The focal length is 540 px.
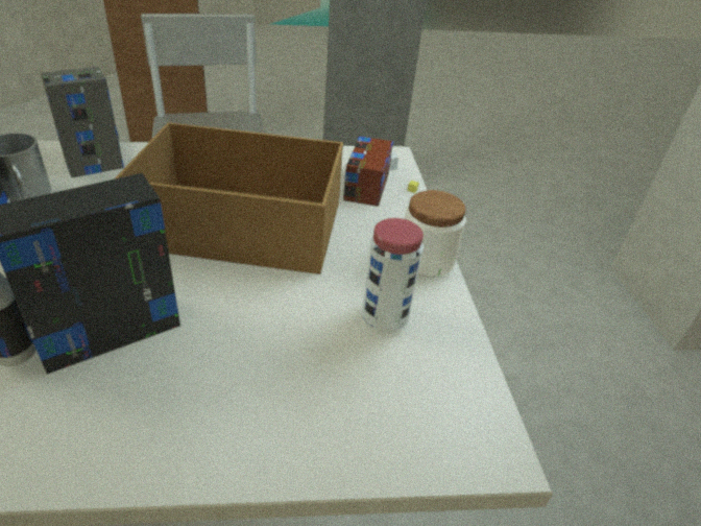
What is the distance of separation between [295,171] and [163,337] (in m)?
0.380

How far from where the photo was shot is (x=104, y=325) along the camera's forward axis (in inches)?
24.37

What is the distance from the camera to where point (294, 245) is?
30.22 inches

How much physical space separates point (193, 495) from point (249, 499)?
55 mm

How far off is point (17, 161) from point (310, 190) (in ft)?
1.560

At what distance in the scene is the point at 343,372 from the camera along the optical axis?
65.3cm

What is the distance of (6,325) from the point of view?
22.95 inches

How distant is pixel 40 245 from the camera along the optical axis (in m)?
0.521

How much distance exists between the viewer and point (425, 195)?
79.1cm

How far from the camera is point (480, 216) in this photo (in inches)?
103.25

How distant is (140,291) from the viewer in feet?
2.040

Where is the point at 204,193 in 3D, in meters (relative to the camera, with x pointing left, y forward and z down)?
(0.201, 0.731, -0.096)

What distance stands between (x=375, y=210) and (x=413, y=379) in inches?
14.84

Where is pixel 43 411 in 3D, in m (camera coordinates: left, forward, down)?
(0.336, 0.572, 0.163)

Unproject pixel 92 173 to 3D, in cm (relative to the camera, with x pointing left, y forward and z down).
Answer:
(47.7, 97.0, -16.5)

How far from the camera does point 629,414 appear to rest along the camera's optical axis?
5.747 feet
